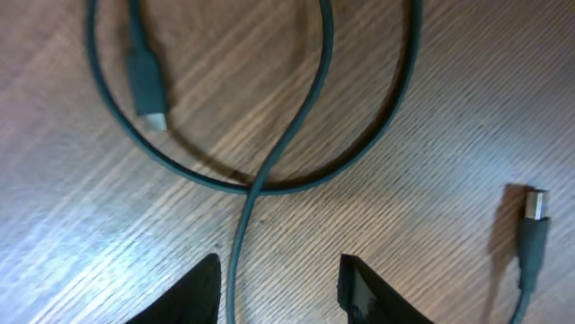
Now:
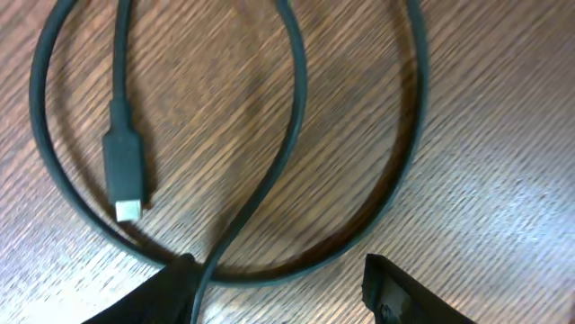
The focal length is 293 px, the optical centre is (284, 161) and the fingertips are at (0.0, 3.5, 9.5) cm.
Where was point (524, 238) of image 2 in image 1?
[461, 159]
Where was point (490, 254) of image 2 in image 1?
[433, 172]
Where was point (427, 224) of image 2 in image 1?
[385, 144]
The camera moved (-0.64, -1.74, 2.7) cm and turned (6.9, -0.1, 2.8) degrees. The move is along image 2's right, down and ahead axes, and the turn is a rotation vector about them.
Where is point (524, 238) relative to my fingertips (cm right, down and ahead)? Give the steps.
Same point in image 1: (461, 159)
Lens distortion: small
Corrected for the turn = (461, 159) rotated by (-6.9, 0.1, -2.8) degrees = (463, 186)
Disparity in x = 463 - 524 = -61 px
Pixels from centre = 463 - 284 = 179 px
Depth = (focal length × move right - pixels from centre × move ahead) / disparity = (293 × (-0.64) - 179 × 2.7) / (-61) = (-187.52 - 483.3) / (-61) = -670.82 / (-61) = 11.0 cm
Right of the camera = (x - centre x) × depth / focal length = (524 - 284) × 11.0 / 293 = 9.0 cm
Down from the camera = (y - centre y) × depth / focal length = (238 - 161) × 11.0 / 293 = 2.9 cm
From the fingertips = (right, down, depth) - fingertips = (9.0, 2.9, 11.0) - (0.0, 3.5, 9.5) = (9.0, -0.6, 1.5) cm
Between the fingers? no
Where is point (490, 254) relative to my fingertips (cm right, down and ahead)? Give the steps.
Same point in image 1: (433, 172)
Lens distortion: small
Corrected for the turn = (433, 172) rotated by (-6.9, 0.1, -2.8) degrees = (436, 200)
Disparity in x = 436 - 490 = -54 px
Pixels from centre = 436 - 284 = 152 px
Depth = (focal length × move right - pixels from centre × move ahead) / disparity = (293 × (-0.64) - 152 × 2.7) / (-54) = (-187.52 - 410.4) / (-54) = -597.92 / (-54) = 11.1 cm
Right of the camera = (x - centre x) × depth / focal length = (490 - 284) × 11.1 / 293 = 7.8 cm
Down from the camera = (y - centre y) × depth / focal length = (254 - 161) × 11.1 / 293 = 3.5 cm
From the fingertips = (right, down, depth) - fingertips = (7.8, 3.5, 11.1) - (0.0, 3.5, 9.5) = (7.8, 0.0, 1.6) cm
Between the fingers? no
